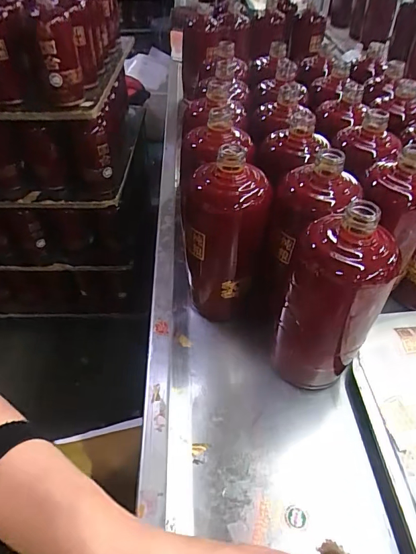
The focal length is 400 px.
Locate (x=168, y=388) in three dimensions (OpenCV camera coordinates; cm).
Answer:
(-3.9, 11.1, 39.5)

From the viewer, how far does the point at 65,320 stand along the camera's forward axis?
1.244 m

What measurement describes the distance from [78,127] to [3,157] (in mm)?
210

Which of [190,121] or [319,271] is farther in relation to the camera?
[190,121]

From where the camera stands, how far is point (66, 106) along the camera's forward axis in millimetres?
802

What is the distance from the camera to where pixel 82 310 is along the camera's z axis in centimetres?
127.6

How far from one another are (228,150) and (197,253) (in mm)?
103

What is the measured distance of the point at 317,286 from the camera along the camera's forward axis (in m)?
0.325

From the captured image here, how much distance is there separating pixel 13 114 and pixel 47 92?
0.085 meters

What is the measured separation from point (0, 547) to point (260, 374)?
10.12 inches

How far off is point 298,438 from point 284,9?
1.193m

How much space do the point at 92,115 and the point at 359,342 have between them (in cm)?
74.5

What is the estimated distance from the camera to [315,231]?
32.7 cm

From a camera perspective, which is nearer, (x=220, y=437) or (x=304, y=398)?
(x=220, y=437)

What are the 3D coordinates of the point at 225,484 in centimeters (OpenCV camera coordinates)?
(1.5, 17.4, 33.3)

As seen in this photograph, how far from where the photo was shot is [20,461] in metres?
0.222

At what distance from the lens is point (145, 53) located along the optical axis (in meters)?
2.527

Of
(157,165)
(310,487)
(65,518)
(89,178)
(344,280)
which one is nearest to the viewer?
(65,518)

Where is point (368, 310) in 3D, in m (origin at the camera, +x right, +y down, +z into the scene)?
(0.129, 0.027, 0.319)

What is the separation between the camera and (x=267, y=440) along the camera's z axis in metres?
0.362

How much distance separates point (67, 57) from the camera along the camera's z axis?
0.771 m

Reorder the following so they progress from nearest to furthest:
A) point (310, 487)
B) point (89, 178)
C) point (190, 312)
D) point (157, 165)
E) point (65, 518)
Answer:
1. point (65, 518)
2. point (310, 487)
3. point (190, 312)
4. point (89, 178)
5. point (157, 165)

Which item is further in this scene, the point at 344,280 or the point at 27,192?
the point at 27,192
